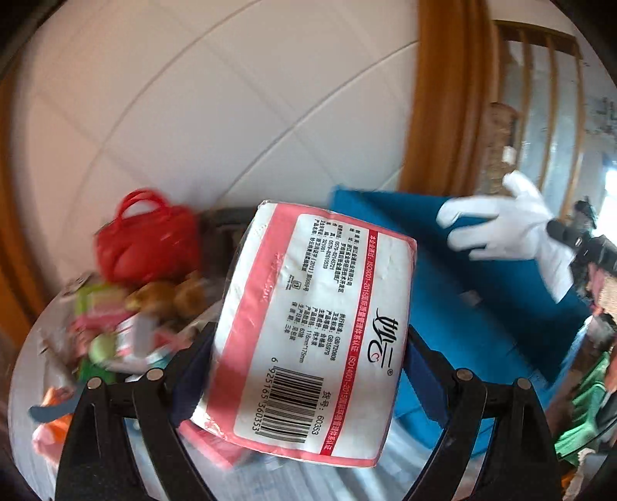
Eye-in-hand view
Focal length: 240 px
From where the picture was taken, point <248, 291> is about 3.7 in away.
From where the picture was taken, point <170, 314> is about 17.4 in away.
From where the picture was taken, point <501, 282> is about 17.5 in away.
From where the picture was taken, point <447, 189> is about 34.3 in away.
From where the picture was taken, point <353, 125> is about 28.0 in away.
